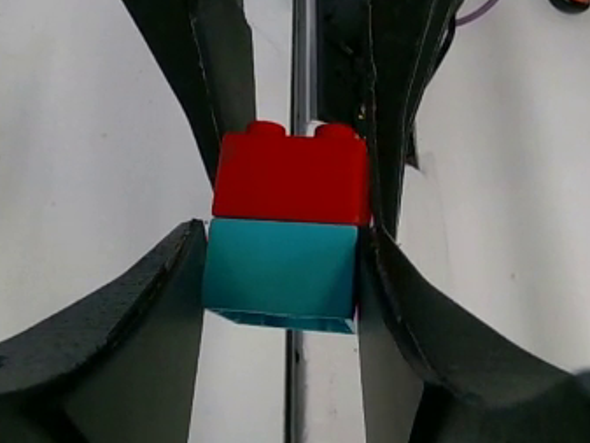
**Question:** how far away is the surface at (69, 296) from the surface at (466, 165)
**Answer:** 37.6 cm

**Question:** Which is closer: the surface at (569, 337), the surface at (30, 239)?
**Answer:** the surface at (30, 239)

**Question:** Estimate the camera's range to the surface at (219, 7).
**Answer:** 15.9 cm

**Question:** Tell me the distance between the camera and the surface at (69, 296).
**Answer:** 39.5 cm

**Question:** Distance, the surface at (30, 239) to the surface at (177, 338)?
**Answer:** 30.7 cm

